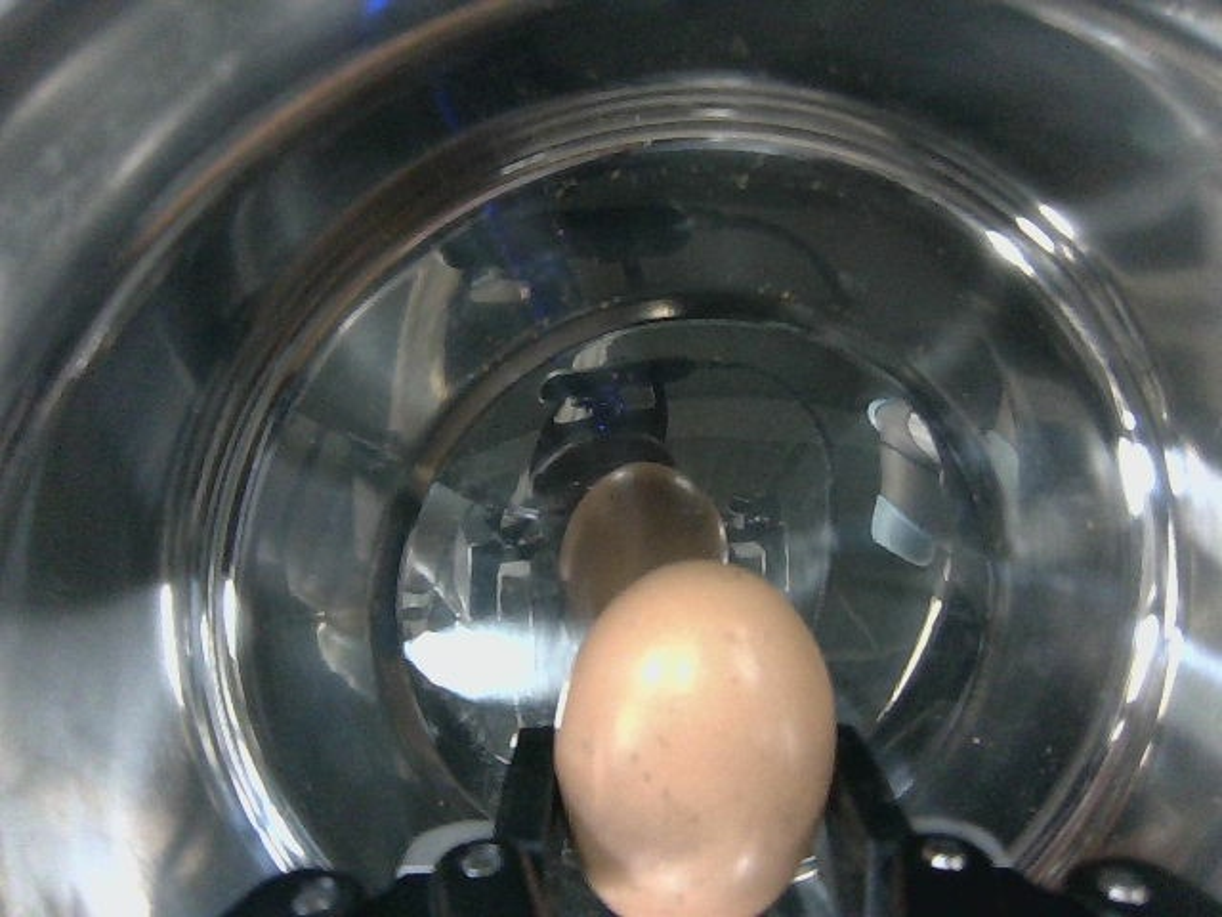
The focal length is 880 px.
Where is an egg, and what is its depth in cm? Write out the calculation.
Location: (697, 715)
Edges: (556, 738), (833, 738)
Size in the image = 833 - 556 = 277 px
True size ~ 4.2 cm
Depth = focal length * true size / size in the image = 880 * 4.2 / 277 = 13.3 cm
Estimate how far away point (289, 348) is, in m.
0.173
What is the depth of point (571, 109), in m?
0.158
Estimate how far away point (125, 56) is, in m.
0.111
